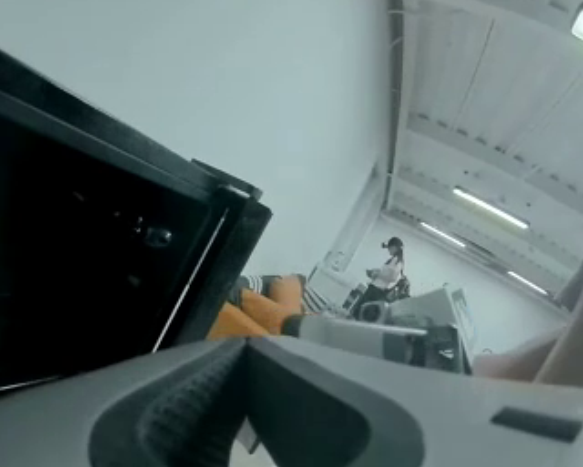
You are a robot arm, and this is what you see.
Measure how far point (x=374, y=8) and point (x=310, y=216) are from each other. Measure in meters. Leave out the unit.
1.451
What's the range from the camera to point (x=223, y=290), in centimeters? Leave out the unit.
36.1
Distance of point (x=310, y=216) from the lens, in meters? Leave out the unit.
2.063
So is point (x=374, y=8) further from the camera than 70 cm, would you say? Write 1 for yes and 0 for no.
1
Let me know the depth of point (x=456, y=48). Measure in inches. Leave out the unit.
69.1
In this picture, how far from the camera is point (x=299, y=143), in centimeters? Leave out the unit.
133.3
